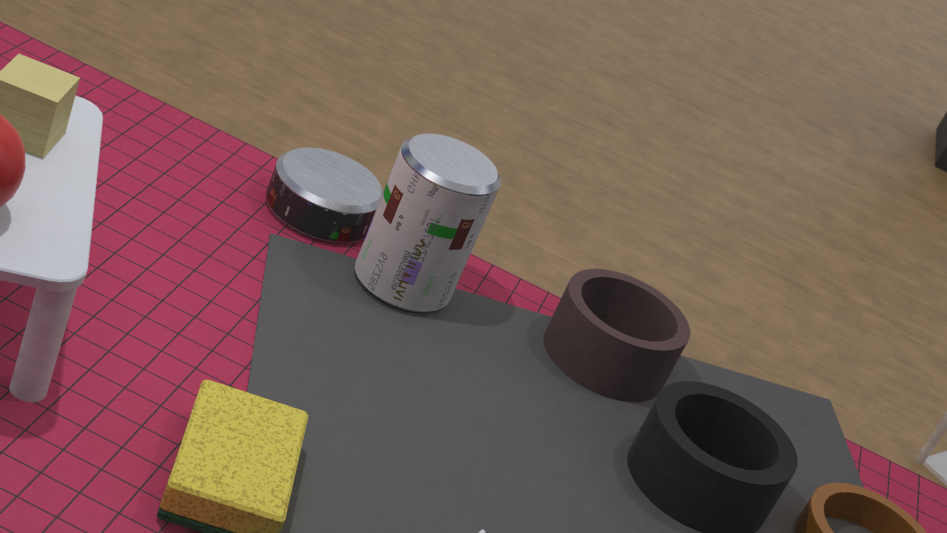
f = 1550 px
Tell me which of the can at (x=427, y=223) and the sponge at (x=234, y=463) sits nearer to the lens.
the sponge

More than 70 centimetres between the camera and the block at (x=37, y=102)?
yes

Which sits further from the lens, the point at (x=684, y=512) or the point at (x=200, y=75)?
the point at (x=200, y=75)

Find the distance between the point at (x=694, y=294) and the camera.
around 270.1 centimetres

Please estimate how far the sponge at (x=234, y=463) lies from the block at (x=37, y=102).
around 24.2 centimetres

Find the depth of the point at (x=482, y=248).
around 256.0 centimetres

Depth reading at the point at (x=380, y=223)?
around 108.0 centimetres

